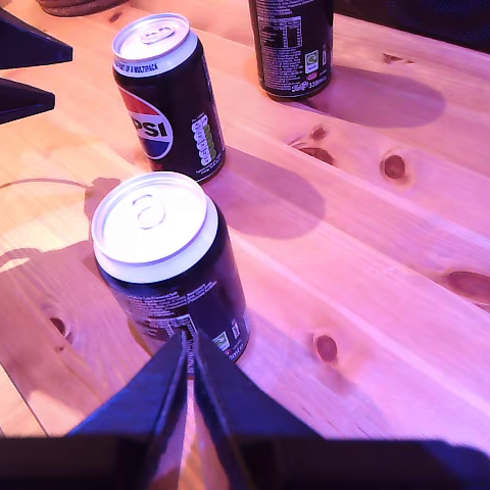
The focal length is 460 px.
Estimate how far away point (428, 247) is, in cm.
29.3
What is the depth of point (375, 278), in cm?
28.9
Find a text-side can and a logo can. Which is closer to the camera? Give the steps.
Text-side can: pixel (166, 260), depth ~ 19.4 cm
Logo can: pixel (166, 97), depth ~ 31.1 cm
Depths: 19.4 < 31.1
Answer: text-side can
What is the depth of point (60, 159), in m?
0.443
